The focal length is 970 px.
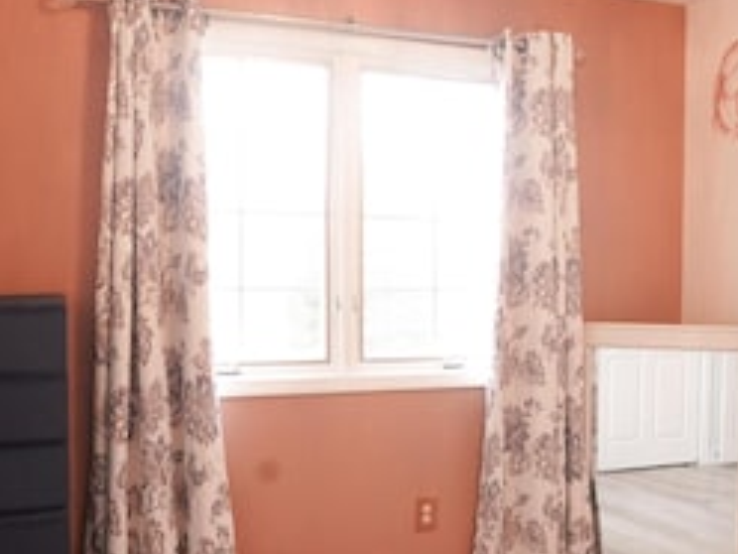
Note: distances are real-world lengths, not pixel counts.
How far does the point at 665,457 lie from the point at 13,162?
255cm

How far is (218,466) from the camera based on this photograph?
328 centimetres

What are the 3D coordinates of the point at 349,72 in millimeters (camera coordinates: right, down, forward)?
(-54, -732, 3615)

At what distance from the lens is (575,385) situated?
12.1 ft

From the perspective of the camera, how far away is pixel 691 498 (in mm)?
3675

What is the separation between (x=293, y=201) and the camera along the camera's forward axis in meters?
3.60

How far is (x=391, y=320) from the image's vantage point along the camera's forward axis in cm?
371

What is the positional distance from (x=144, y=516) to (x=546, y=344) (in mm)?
1529

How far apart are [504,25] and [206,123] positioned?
3.94ft

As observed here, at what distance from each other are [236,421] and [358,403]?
0.44 metres

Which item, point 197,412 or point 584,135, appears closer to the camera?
point 197,412

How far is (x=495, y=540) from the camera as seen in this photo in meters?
3.60

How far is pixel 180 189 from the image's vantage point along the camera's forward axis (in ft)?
10.8

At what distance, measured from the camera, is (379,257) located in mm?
3681

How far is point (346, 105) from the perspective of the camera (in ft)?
11.9

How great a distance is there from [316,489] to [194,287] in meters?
0.86

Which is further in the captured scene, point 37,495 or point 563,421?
point 563,421

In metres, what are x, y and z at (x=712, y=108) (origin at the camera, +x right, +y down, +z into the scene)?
(1.42, -0.69, 3.89)

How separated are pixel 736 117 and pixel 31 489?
2.84 metres

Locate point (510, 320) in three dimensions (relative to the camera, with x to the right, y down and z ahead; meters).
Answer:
(0.54, 0.16, 3.65)

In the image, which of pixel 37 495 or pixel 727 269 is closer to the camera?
pixel 37 495
